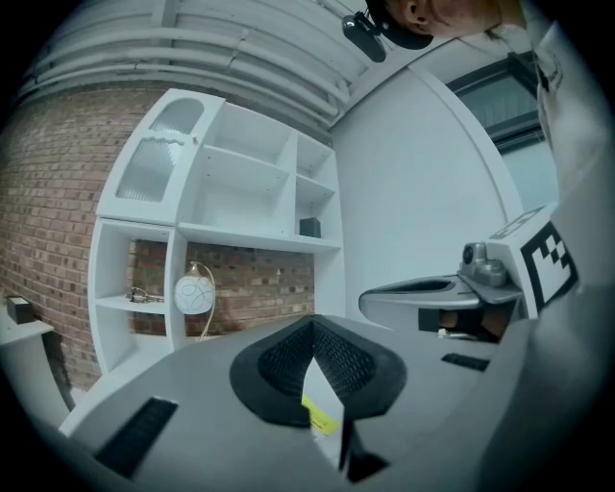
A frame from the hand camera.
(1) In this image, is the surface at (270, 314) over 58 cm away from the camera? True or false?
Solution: True
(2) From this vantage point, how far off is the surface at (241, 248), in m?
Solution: The camera sees the surface at (241, 248) at a depth of 0.729 m.
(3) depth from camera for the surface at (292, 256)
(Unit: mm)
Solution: The distance between the lens and the surface at (292, 256) is 897 mm.
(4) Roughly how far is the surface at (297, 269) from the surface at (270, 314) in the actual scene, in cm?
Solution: The direct distance between the surface at (297, 269) and the surface at (270, 314) works out to 31.1 cm.
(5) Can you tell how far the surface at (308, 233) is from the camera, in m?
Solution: The surface at (308, 233) lies at roughly 0.708 m from the camera.
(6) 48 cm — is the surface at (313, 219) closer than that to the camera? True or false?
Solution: False
